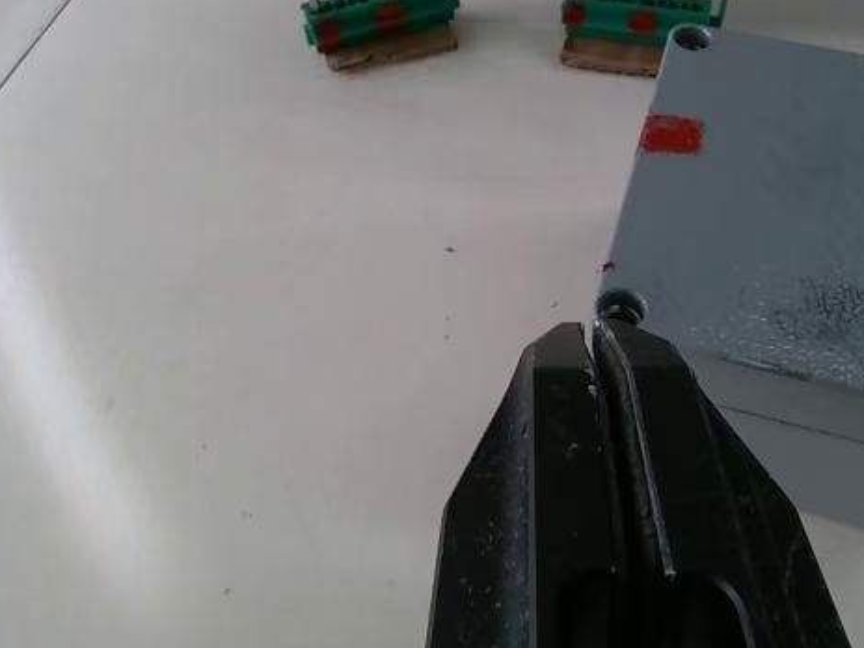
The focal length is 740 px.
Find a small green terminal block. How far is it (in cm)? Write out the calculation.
Position in the image: (395, 19)
Edge pixels: (303, 26), (457, 8)
Apparent size = √((457 − 303)² + (26 − 8)²) = 155 px
Physical size ≈ 4.8 cm
Depth = focal length × physical size / apparent size = 740 × 4.8 / 155 = 22.9 cm
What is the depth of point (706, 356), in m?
0.114
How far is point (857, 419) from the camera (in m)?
0.116
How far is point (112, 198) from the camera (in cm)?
20.8
